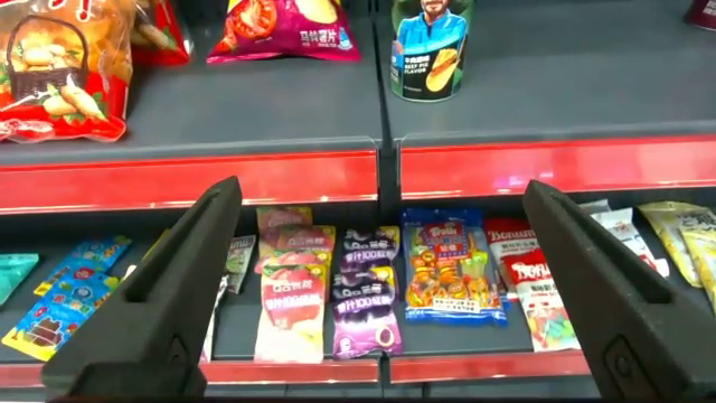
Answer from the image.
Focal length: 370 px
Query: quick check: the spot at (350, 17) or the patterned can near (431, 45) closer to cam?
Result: the patterned can near (431, 45)
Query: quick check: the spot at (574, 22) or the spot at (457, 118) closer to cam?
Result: the spot at (457, 118)
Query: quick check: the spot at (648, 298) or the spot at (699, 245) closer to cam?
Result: the spot at (648, 298)
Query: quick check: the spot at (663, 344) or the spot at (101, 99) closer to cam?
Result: the spot at (663, 344)
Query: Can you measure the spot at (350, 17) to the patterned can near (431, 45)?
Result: roughly 23.0 cm
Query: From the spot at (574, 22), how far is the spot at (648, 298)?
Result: roughly 46.6 cm
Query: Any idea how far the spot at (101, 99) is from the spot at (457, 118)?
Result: roughly 30.0 cm
